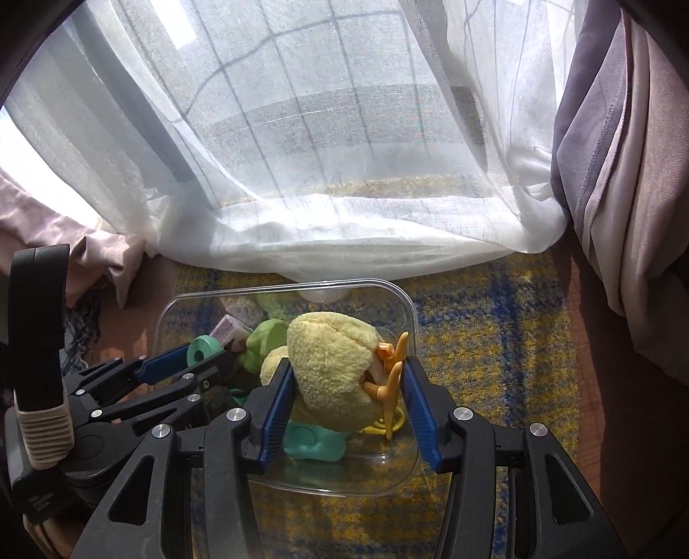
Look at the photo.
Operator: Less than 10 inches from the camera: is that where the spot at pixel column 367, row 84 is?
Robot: Yep.
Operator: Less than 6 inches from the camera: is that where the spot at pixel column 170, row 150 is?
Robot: Nope.
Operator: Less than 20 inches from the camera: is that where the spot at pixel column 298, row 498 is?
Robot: Yep.
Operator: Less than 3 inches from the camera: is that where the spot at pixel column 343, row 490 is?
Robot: Nope.
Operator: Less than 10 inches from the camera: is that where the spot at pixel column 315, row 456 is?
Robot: Yep.
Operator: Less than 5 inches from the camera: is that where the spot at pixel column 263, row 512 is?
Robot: Nope.
